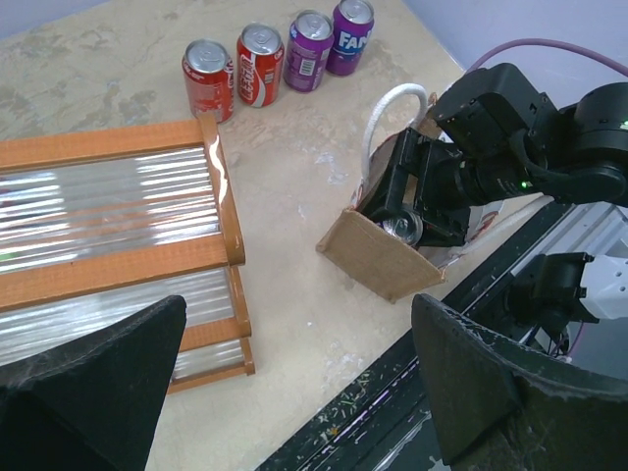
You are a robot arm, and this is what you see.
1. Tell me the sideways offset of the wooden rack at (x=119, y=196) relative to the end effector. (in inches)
left: 4.7
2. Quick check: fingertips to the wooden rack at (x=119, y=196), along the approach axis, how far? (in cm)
10.2
